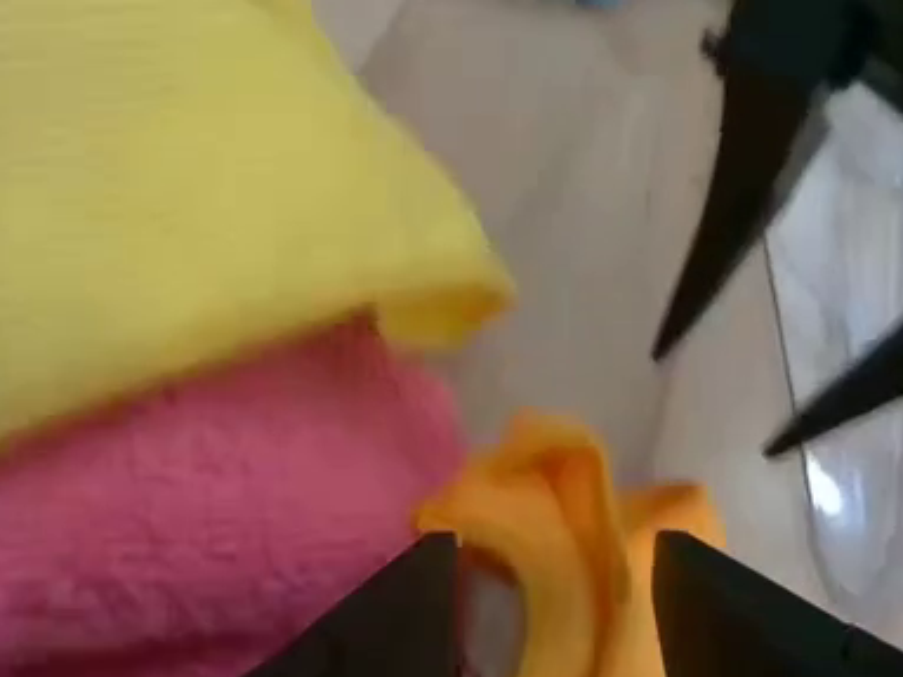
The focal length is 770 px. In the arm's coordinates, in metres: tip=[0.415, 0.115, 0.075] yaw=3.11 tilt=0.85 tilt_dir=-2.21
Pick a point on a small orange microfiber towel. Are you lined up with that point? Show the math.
Small orange microfiber towel: pixel (581, 531)
Spot straight below the gripper: (529, 568)
Error right in the picture ≈ 0.010 m
Error up in the picture ≈ 0.006 m
Picture right, in the arm's axes = (cos(yaw), sin(yaw)) = (cos(3.11), sin(3.11)) = (-1.000, 0.032)
Picture up, in the arm's axes = (-sin(yaw), cos(yaw)) = (-0.032, -1.000)
Move = error right × picture right + error up × picture up = 0.010 × (-1.000, 0.032) + 0.006 × (-0.032, -1.000) = (-0.010, -0.006) m
Target = tip + move = (0.415, 0.115) + (-0.010, -0.006) = (0.405, 0.109) m
Length of the move = √((-0.010)² + (-0.006)²) = 0.012 m
Lined up (within 0.02 m)? 0.012 < 0.02, so yes
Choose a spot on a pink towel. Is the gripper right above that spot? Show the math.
Pink towel: pixel (71, 586)
Spot straight below the gripper: (529, 568)
Error right in the picture ≈ -0.061 m
Error up in the picture ≈ -0.007 m
Picture right, in the arm's axes = (cos(yaw), sin(yaw)) = (cos(3.11), sin(3.11)) = (-1.000, 0.032)
Picture up, in the arm's axes = (-sin(yaw), cos(yaw)) = (-0.032, -1.000)
Move = error right × picture right + error up × picture up = -0.061 × (-1.000, 0.032) + (-0.007) × (-0.032, -1.000) = (0.061, 0.005) m
Target = tip + move = (0.415, 0.115) + (0.061, 0.005) = (0.476, 0.120) m
Length of the move = √(0.061² + 0.005²) = 0.061 m
Lined up (within 0.02 m)? 0.061 ≥ 0.02, so no
